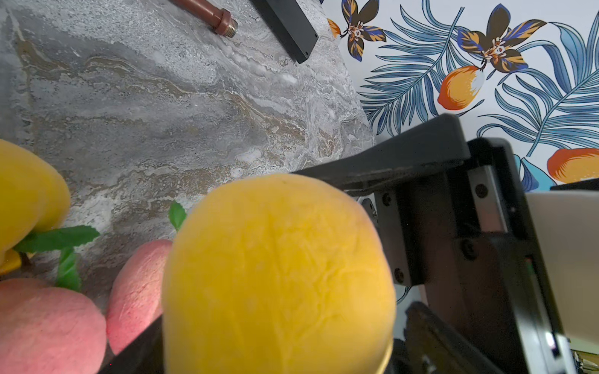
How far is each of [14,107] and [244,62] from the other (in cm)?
22.4

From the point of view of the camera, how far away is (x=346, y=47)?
1.897 feet

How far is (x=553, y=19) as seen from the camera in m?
0.392

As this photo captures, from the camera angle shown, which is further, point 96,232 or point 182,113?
point 182,113

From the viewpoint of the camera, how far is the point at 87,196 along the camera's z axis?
19.4 cm

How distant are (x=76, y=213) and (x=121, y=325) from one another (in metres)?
0.091

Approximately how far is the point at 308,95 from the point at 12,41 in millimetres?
332

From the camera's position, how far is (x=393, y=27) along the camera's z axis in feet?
1.680

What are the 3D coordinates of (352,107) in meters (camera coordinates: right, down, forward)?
(0.109, -0.156, 0.520)

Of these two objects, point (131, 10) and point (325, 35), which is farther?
point (325, 35)

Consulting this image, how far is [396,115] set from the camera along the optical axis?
1.954ft

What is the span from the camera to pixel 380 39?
1.755 feet

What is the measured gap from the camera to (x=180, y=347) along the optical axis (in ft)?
0.212

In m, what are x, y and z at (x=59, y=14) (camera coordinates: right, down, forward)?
(-0.190, -0.128, 0.192)

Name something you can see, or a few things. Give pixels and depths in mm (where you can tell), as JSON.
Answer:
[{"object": "yellow peach", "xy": [275, 293]}, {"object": "bench", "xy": [139, 98], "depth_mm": 228}, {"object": "pink peaches", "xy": [22, 344], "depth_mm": 124}]

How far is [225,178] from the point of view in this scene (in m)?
0.284

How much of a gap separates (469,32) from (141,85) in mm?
543

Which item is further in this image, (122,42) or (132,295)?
(122,42)
